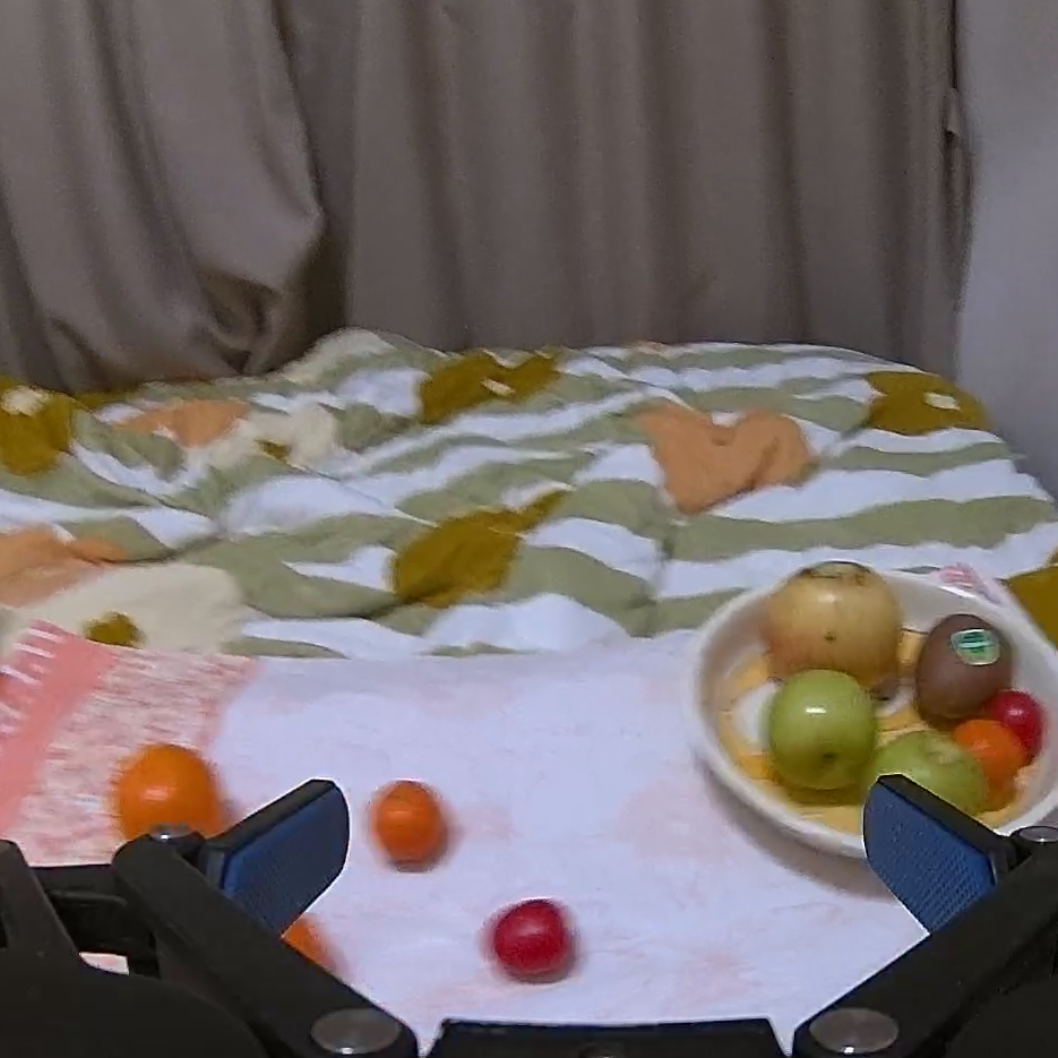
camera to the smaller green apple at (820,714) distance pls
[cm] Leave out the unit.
35.6
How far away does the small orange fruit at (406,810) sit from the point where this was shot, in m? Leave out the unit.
0.352
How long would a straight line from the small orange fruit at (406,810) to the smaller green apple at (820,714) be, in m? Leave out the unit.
0.184
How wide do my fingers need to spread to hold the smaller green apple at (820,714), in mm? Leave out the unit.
49
